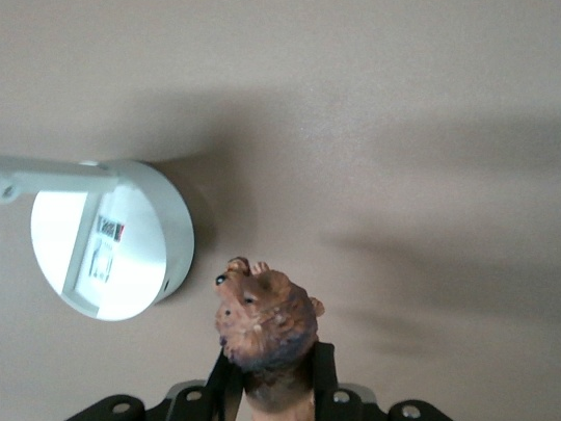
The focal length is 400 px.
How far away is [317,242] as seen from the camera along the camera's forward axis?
27.9 centimetres

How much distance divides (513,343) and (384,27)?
0.707 feet

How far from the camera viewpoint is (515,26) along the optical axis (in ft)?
0.728

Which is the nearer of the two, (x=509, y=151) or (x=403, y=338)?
(x=509, y=151)

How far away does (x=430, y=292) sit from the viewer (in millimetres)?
260

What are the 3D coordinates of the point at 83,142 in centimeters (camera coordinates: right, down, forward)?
(-15.4, -5.3, 32.5)

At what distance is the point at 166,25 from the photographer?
28.8 centimetres

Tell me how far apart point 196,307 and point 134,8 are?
222mm

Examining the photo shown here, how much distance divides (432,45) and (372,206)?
0.103m

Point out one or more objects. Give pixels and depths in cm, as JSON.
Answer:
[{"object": "lion statue", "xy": [268, 340], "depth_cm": 12.7}, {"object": "white container", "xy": [112, 252], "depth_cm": 30.2}]

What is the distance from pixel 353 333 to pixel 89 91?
0.874 feet

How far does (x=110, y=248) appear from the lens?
0.995 ft

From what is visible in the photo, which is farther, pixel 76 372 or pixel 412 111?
pixel 76 372

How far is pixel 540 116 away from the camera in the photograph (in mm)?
225

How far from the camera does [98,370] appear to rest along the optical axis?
1.192 feet

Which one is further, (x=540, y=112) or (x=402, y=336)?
(x=402, y=336)

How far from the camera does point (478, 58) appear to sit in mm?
231

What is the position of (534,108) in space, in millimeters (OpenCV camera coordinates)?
(146, -59, 225)
